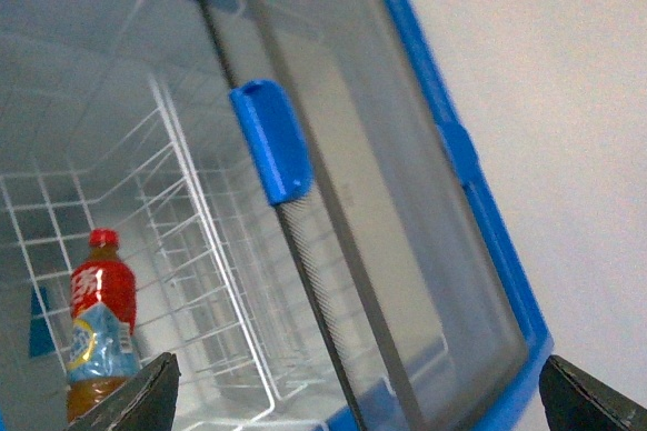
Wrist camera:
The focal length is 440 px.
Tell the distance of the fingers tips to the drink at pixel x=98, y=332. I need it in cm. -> 37.2 centimetres
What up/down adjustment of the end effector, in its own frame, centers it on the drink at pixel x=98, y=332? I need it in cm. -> down: 18.1 centimetres
